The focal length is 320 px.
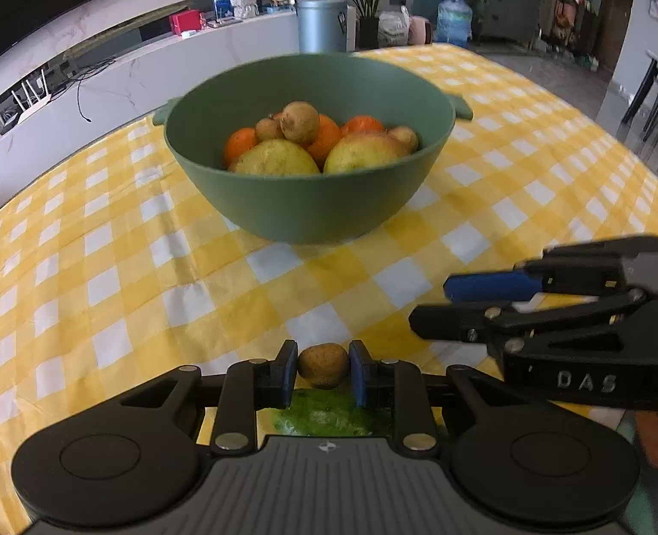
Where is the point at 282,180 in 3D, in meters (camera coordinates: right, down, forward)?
(-0.021, -0.039, 0.138)

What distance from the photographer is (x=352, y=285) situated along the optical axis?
7.83 inches

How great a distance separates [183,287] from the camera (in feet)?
0.646

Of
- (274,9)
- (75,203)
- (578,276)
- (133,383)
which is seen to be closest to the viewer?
(578,276)

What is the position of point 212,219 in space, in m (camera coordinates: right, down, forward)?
(-0.089, -0.037, 0.233)

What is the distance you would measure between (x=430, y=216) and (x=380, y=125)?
8.5 centimetres

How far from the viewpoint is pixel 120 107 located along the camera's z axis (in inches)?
44.30

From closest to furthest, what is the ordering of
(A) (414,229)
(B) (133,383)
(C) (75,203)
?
(B) (133,383), (A) (414,229), (C) (75,203)

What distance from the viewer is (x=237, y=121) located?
0.248m

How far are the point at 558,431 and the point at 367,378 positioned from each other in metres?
0.068

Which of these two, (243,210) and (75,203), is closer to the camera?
(243,210)

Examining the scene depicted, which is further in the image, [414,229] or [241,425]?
[414,229]

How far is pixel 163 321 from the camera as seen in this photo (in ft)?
0.591

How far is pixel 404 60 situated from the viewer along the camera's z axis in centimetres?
45.9

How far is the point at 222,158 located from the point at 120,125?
1.449 metres

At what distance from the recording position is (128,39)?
3.544ft

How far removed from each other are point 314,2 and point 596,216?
154.1 cm

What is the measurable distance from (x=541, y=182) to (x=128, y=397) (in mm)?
358

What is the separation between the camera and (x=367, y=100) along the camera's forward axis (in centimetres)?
26.3

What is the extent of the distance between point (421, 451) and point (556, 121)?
1.752ft

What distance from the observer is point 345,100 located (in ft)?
0.891

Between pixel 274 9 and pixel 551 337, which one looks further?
pixel 274 9

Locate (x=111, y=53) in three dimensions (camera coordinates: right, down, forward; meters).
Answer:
(-1.119, -1.113, 1.074)
